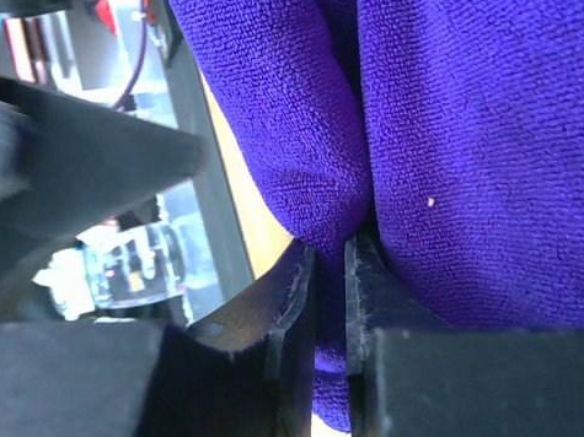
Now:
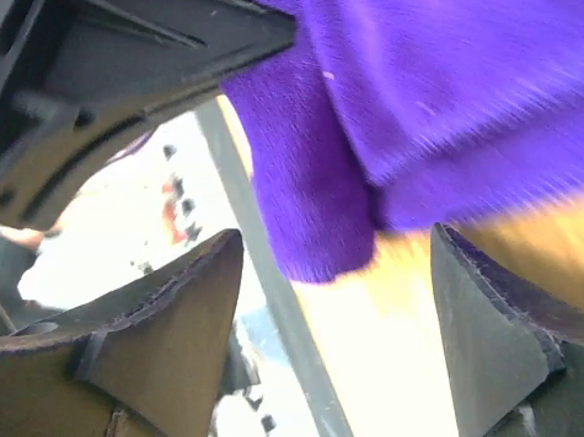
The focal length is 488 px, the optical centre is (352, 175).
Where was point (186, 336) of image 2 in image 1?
on the gripper
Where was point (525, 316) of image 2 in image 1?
on the gripper
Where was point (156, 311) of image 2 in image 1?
on the gripper
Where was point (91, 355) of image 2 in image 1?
on the gripper
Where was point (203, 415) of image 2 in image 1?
on the gripper
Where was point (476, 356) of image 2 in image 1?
on the gripper
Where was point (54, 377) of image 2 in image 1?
on the gripper
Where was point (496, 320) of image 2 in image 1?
on the gripper
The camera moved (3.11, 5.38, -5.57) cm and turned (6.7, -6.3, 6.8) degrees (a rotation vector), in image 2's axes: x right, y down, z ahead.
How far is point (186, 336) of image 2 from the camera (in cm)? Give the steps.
Same point in image 1: it moves with the camera, so can't triangulate
Depth by eye: about 9.8 cm
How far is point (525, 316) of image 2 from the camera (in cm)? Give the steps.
Same point in image 1: it moves with the camera, so can't triangulate
Depth by eye: about 8.0 cm
